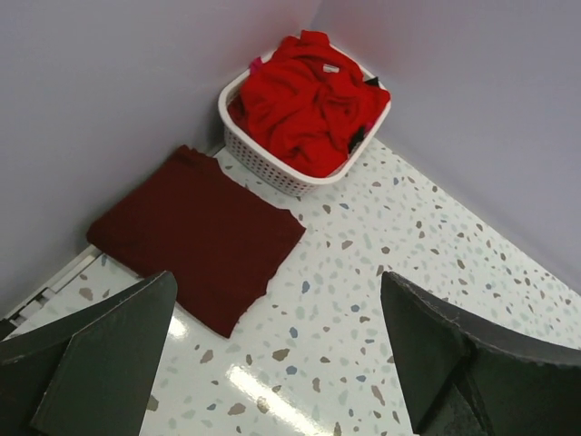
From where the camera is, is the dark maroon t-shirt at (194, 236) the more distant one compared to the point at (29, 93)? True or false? true
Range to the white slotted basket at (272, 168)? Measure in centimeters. ~57.0 centimeters
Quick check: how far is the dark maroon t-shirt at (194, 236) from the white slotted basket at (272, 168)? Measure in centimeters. ~16.4 centimeters
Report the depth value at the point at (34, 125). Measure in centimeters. ~29.3 centimeters
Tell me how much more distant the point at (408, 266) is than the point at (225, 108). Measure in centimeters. ~10.3 centimeters
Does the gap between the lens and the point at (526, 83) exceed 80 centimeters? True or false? false
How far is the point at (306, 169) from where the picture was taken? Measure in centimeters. ~57.0 centimeters
